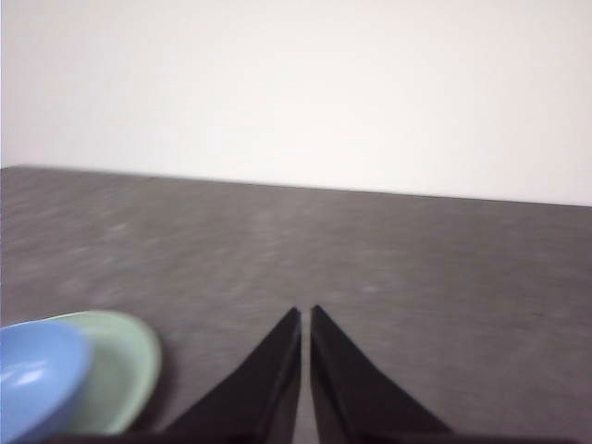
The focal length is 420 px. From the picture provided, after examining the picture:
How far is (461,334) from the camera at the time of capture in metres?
0.444

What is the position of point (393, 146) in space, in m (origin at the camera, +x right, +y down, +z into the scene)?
(0.152, -0.125, 0.704)

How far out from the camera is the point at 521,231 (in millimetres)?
618

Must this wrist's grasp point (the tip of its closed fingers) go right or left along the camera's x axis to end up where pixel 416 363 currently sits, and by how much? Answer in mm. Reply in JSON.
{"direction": "right", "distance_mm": 110}

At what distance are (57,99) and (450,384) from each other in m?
0.835

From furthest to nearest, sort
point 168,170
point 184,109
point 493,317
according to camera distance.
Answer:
point 168,170, point 184,109, point 493,317

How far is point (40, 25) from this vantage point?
74.4 cm

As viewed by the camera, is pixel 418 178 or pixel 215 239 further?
pixel 418 178

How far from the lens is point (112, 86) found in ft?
2.527

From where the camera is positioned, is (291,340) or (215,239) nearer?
(291,340)

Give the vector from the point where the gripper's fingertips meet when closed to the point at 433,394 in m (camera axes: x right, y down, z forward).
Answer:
(0.117, 0.128, 0.257)

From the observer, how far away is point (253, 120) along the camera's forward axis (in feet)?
2.422

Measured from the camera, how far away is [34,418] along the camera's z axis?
362 millimetres

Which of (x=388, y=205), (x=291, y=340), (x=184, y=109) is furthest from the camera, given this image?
(x=184, y=109)

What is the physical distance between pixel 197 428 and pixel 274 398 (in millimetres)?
15

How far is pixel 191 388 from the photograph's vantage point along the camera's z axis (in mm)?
391

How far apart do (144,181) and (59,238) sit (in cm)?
21.8

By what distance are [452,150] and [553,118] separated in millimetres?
147

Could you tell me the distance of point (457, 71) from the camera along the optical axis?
0.627 meters

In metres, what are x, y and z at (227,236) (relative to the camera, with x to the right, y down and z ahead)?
(-0.116, 0.024, 0.634)

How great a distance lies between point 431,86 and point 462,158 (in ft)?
0.428

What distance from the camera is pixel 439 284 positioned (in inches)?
20.41

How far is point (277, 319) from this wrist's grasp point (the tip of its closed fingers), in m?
0.359

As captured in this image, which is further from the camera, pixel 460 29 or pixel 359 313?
pixel 460 29

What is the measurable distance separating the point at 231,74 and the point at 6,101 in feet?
1.617

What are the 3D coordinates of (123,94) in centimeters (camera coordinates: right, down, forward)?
(-33.1, -23.2, 77.2)

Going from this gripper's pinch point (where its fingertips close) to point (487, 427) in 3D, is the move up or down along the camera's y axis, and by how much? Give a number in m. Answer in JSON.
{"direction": "down", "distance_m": 0.143}
